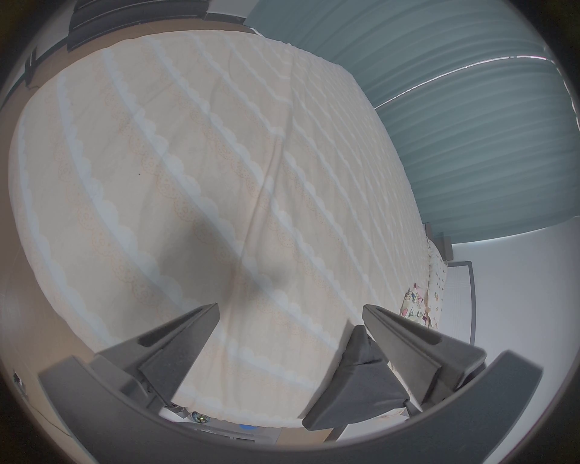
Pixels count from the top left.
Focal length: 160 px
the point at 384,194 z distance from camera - 47.3 centimeters.
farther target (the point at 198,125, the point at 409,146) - The point at 409,146.
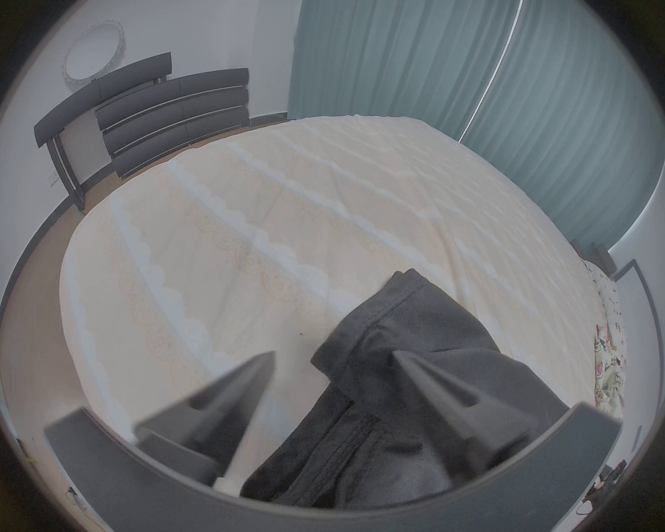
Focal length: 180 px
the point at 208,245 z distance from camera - 11.5 centimeters.
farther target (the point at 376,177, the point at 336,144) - The point at 336,144.
